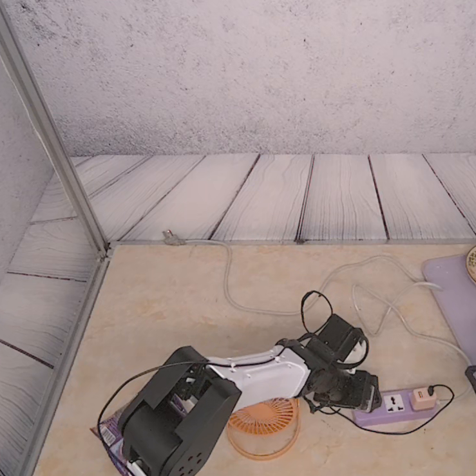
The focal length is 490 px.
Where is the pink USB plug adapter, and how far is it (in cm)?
(420, 396), 87.9 cm
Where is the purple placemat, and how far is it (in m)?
(465, 306), 1.093 m
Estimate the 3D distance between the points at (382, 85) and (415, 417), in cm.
64.1
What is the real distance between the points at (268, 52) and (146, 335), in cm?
63.6
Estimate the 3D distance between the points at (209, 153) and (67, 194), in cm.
34.8
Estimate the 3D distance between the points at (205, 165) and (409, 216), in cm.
50.8
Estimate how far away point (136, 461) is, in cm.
54.8
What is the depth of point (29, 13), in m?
0.856
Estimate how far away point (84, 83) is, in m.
0.954
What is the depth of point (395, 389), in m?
0.969
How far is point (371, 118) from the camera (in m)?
1.011
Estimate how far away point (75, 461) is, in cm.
88.3
